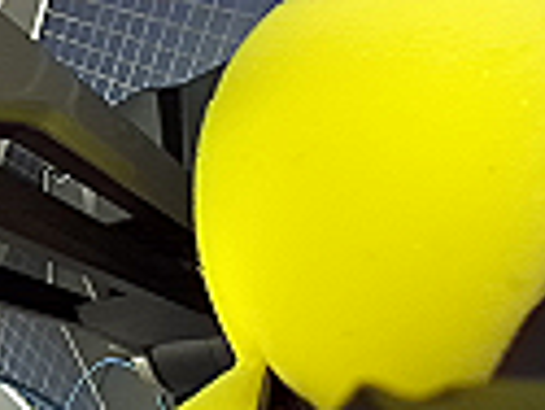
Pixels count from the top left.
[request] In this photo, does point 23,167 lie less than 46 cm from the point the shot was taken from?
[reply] no
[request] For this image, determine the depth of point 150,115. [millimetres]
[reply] Looking through the camera, point 150,115 is about 496 mm away.
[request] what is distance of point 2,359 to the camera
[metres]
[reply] The estimated depth of point 2,359 from the camera is 0.96 m.
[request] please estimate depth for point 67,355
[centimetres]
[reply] From where the picture was taken, point 67,355 is about 87 cm away.
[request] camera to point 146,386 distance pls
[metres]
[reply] From where the picture was taken, point 146,386 is about 0.44 m away.
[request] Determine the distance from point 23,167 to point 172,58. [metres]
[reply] Measured in 3D, the distance from point 23,167 to point 172,58 is 0.52 m.
